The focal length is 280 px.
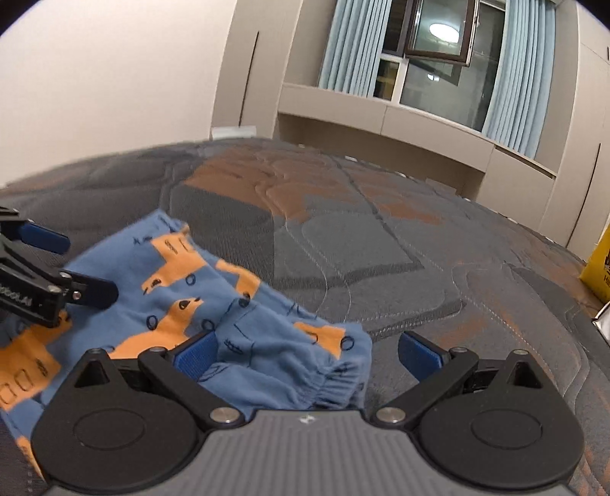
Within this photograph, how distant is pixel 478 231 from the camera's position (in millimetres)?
641

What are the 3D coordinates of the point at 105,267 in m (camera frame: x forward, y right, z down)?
(0.162, -0.145, 0.003)

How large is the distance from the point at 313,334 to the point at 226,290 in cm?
6.6

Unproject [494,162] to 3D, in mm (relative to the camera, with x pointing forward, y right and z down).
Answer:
(1318, 1079, -590)

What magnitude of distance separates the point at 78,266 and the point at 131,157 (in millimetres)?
602

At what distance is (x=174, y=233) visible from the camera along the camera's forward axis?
208mm

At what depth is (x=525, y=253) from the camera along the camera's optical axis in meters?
0.606

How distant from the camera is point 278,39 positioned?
144.7cm

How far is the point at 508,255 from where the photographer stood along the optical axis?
1.781 ft

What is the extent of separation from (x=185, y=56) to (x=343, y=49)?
1177 millimetres

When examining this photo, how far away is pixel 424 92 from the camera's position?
192.7cm

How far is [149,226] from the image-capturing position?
201 millimetres

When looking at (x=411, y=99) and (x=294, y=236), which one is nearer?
(x=294, y=236)

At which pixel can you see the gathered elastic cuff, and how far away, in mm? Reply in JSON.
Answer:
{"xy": [335, 385], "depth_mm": 129}

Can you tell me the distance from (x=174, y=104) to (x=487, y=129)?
219.2cm

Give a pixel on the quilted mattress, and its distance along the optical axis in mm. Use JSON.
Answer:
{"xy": [381, 236], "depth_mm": 431}

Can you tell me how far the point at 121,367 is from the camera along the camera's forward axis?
0.074 meters

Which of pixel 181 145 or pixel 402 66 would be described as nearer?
pixel 181 145

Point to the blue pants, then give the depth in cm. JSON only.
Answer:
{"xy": [228, 306], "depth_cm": 16.3}

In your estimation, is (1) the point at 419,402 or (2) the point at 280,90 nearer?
(1) the point at 419,402
